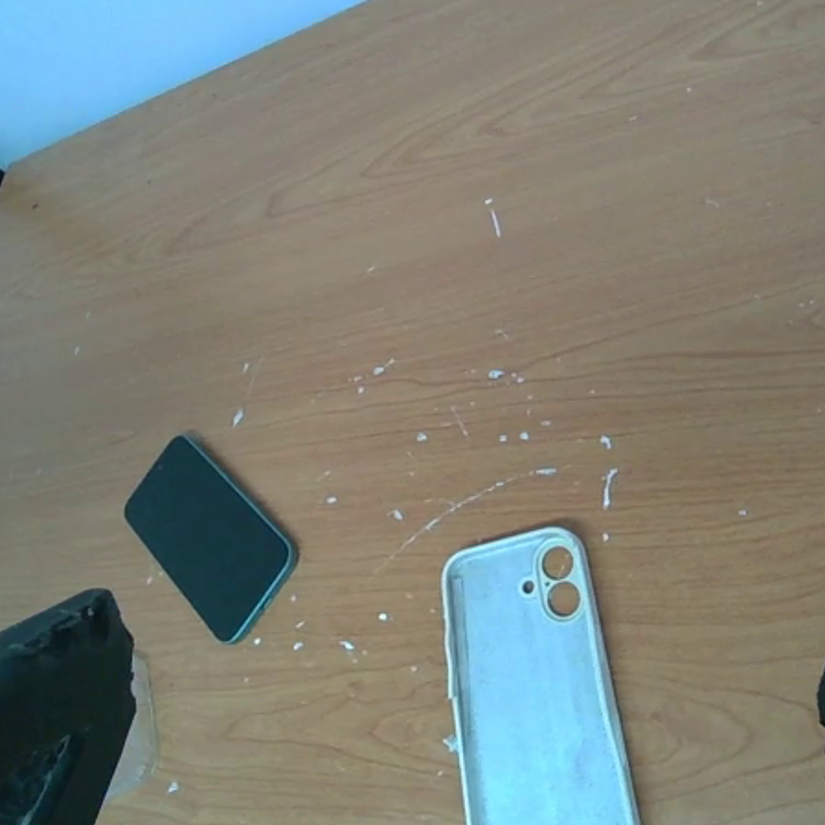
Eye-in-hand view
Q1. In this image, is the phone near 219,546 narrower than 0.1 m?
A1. yes

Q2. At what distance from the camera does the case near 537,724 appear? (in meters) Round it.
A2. 0.33

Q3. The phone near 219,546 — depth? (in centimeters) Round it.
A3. 44

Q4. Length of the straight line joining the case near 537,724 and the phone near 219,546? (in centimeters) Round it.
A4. 23

